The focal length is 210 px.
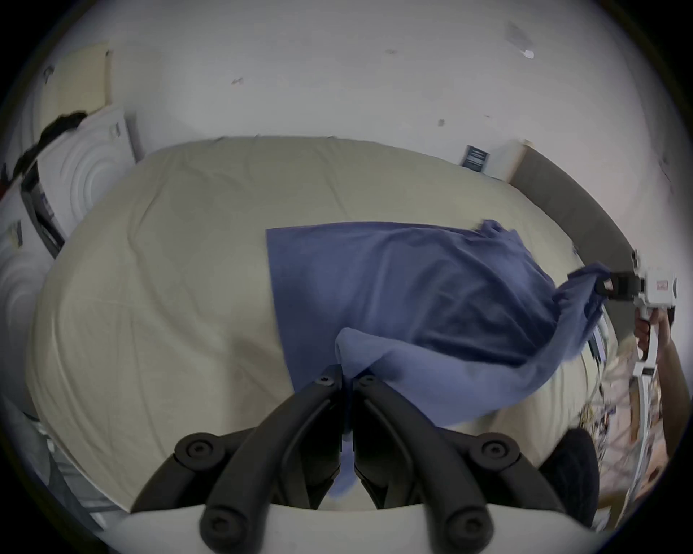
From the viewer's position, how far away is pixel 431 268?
321 millimetres

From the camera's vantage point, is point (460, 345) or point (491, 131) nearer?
point (460, 345)

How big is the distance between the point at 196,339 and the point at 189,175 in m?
0.49

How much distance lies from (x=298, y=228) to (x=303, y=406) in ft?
0.99

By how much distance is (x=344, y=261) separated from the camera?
301 millimetres

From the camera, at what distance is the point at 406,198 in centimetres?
46.9

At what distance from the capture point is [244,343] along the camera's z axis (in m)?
0.21

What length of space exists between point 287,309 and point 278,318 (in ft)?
0.06

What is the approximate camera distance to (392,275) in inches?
11.82

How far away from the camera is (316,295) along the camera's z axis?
261mm

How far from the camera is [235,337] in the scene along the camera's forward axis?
0.21 m

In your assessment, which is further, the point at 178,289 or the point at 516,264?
the point at 516,264

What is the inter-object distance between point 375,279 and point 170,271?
1.027ft

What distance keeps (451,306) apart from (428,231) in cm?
16.5

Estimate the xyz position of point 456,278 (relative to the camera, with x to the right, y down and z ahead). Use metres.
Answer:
(0.186, 0.002, 0.318)

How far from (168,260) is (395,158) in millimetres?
763

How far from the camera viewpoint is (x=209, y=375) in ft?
0.58

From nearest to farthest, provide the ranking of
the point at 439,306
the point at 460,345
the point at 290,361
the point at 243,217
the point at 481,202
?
the point at 290,361, the point at 460,345, the point at 439,306, the point at 243,217, the point at 481,202

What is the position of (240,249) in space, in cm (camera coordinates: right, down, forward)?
(-16.4, -4.4, 28.7)

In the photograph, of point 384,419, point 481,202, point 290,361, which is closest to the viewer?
point 384,419

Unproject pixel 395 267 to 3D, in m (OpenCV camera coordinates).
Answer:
(0.074, -0.016, 0.310)

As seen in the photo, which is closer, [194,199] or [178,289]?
[178,289]

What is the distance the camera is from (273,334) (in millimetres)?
221
